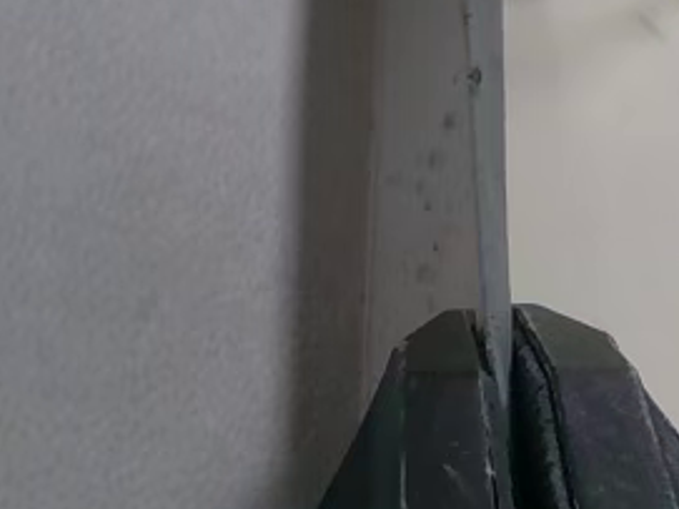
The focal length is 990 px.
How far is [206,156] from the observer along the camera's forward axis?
0.119 meters

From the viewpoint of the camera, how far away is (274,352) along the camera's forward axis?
0.111m

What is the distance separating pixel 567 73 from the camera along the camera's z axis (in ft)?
0.418

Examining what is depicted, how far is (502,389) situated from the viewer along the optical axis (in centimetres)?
9.3

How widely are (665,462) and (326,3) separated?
0.087 m

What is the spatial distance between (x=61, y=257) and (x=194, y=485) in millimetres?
28

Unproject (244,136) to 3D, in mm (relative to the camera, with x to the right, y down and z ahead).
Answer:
(-11, -14, 123)

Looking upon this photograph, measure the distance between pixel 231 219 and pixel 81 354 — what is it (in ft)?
0.079

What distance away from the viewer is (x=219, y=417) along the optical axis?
10.5 cm

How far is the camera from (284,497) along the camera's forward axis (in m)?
0.103

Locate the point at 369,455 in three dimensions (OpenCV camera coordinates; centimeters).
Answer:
(0.2, 1.5, 7.2)

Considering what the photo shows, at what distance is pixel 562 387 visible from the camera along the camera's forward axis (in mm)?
81

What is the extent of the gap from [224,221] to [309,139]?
1.8 centimetres

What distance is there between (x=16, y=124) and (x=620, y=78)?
7.5 centimetres

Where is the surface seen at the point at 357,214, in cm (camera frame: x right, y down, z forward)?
(0.2, -0.5, 12.5)

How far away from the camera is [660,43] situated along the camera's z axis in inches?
5.20

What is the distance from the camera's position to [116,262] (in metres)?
0.109
